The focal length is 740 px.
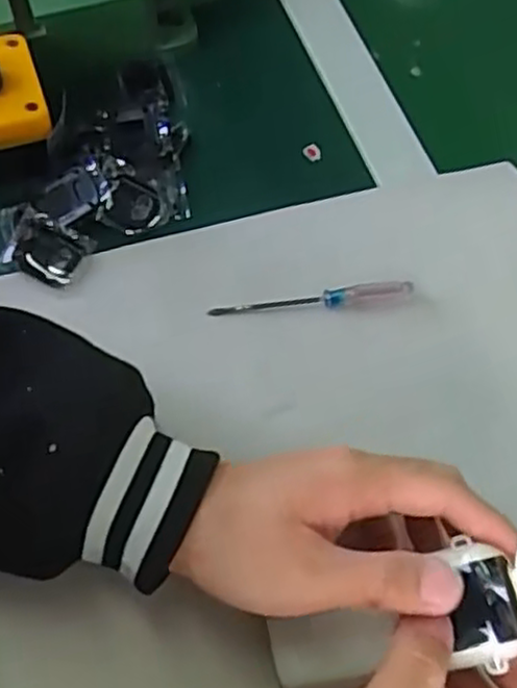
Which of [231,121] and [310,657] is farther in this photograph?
[231,121]

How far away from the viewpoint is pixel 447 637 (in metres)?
0.29

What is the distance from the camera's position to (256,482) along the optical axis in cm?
30.5

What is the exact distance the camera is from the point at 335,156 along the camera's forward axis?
1.515 ft

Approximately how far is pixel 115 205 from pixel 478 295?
21.4cm

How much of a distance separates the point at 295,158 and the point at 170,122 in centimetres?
8.2

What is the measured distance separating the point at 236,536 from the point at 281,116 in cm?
28.7

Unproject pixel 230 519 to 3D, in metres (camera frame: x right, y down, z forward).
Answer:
(-0.011, 0.069, 0.300)

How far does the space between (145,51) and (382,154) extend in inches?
6.83

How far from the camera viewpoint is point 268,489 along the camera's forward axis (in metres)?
0.30

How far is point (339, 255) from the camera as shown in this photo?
42.6 centimetres

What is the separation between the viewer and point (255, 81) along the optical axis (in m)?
0.48

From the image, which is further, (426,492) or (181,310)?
(181,310)

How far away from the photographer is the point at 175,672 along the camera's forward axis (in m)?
0.33

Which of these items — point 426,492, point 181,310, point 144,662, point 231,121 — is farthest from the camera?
point 231,121

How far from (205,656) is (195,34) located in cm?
37.3

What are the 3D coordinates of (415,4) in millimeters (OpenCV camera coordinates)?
(132, -285, 598)

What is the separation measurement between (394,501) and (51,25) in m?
0.34

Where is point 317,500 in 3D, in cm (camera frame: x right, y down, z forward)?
(2.3, 6.1, 29.7)

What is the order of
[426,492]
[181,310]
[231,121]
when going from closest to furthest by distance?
[426,492] < [181,310] < [231,121]

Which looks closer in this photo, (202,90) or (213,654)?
(213,654)

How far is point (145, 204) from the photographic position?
431 mm

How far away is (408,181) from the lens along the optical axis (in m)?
0.45
